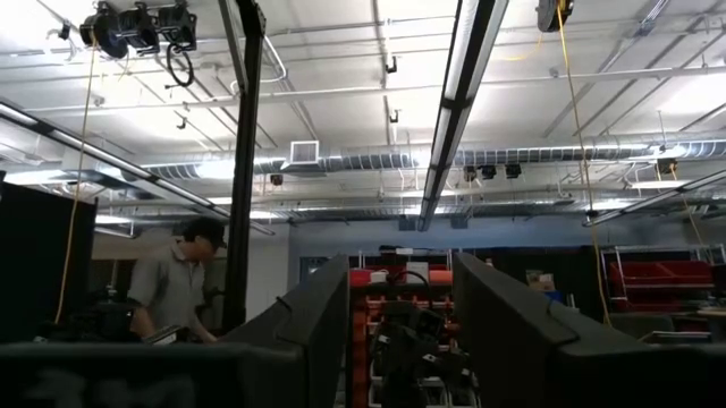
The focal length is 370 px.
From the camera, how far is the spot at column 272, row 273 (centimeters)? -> I'd say 490.4 centimeters.
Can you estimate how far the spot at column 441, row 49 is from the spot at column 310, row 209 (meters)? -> Around 2.835 meters, point to point.
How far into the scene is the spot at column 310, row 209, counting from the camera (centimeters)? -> Around 489.1 centimeters.
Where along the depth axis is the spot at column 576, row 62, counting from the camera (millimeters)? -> Estimated at 2684 millimeters.
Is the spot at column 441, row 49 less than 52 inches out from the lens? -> nope
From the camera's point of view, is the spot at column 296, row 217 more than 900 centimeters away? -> nope
